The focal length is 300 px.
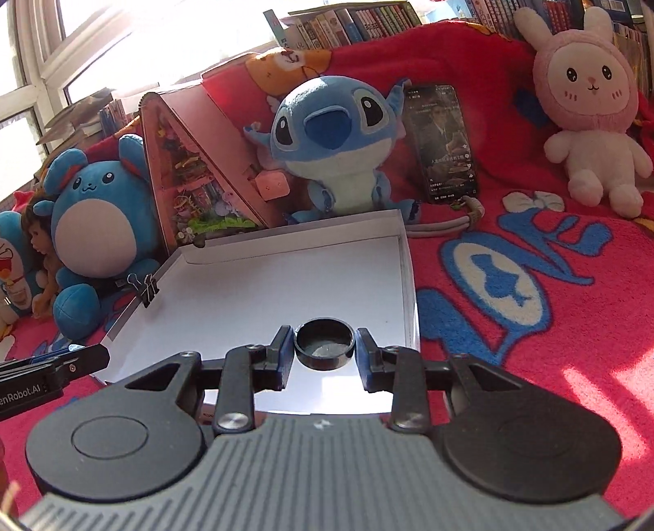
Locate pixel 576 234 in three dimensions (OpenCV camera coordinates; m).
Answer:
(0.272, -0.028, 0.245)

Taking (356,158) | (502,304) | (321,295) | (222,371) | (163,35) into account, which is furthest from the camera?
(163,35)

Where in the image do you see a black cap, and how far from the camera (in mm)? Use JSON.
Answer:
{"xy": [325, 343], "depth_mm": 150}

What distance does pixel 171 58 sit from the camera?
1.747ft

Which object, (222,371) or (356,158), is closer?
(222,371)

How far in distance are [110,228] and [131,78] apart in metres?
0.505

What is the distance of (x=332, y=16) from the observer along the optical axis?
35.9cm

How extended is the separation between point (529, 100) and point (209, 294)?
51.2 centimetres

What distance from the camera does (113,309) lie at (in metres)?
0.365

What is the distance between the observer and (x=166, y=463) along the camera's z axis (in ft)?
0.131

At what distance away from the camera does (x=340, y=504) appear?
0.036 metres

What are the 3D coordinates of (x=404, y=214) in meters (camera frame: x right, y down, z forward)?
(0.091, -0.051, 0.331)

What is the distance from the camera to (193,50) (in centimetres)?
52.3

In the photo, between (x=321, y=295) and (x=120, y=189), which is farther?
(x=120, y=189)

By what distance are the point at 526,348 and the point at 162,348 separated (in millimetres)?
325

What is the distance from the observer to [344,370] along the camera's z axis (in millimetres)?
213

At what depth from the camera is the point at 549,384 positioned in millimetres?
147

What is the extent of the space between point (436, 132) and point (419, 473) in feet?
1.318
